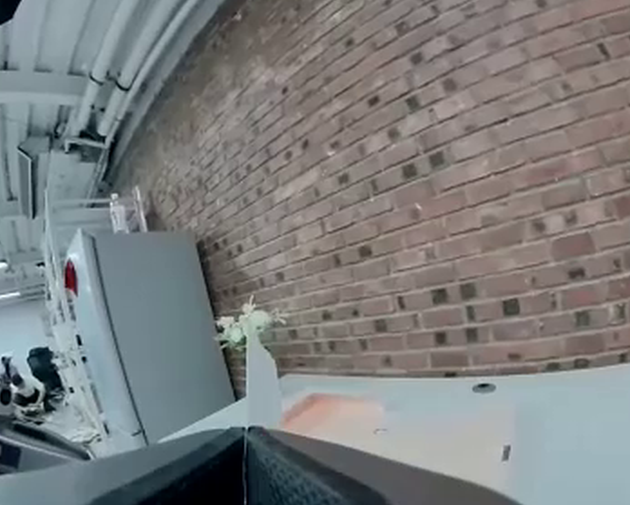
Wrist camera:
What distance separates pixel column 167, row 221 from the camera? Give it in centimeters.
roughly 159.5 centimeters
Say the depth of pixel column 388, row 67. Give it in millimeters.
roughly 800 millimeters
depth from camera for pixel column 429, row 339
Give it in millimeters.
roughly 783 millimeters
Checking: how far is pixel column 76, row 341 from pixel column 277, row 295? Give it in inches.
roughly 45.7 inches
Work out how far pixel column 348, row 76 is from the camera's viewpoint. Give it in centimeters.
roughly 87.3 centimeters
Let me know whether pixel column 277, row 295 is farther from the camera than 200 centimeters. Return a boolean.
false
